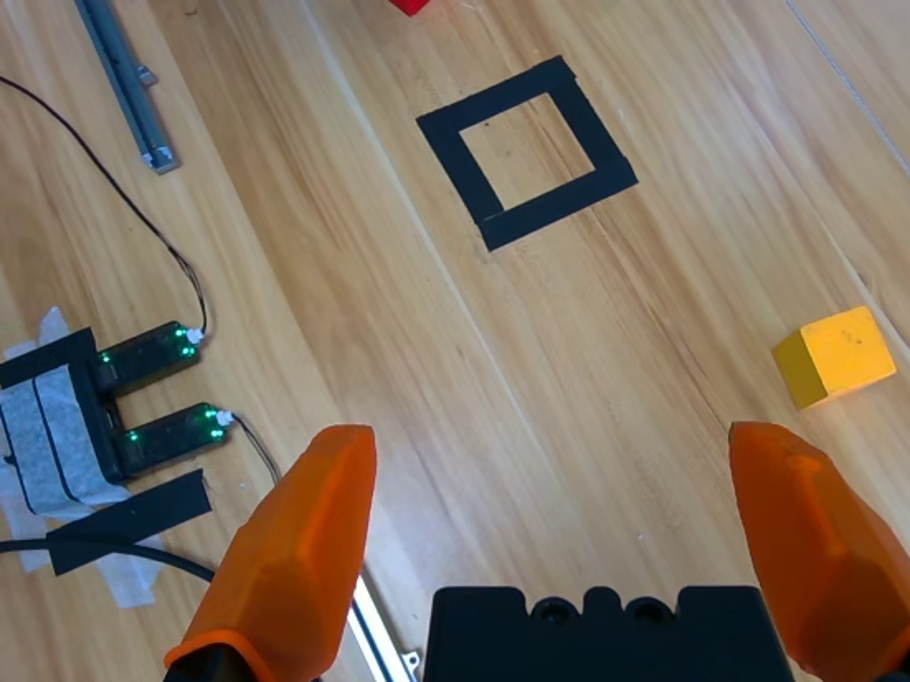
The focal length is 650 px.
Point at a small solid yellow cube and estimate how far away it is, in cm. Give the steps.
Pixel: (834, 355)
Edge pixels: (818, 320), (847, 392)
Size in pixels = sqrt((847 - 818)**2 + (392 - 320)**2) = 78 px
True size ~ 4.0 cm
Depth = focal length * true size / size in pixels = 650 * 4.0 / 78 = 33.3 cm
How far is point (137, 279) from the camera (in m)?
0.379
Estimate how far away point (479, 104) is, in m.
0.405
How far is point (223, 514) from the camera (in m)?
0.352
